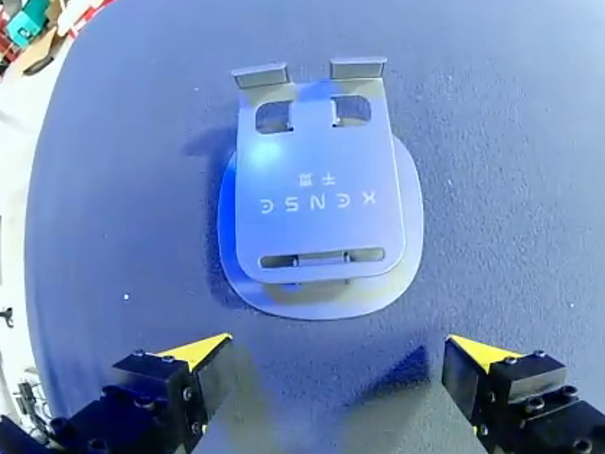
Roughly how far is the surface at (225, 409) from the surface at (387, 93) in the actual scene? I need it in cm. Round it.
around 16cm
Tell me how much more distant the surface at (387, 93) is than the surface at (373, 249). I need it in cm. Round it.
around 3cm
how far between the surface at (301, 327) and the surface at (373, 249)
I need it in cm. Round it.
around 4cm
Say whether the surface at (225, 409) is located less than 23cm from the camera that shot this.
yes
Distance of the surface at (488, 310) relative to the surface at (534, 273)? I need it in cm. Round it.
around 3cm
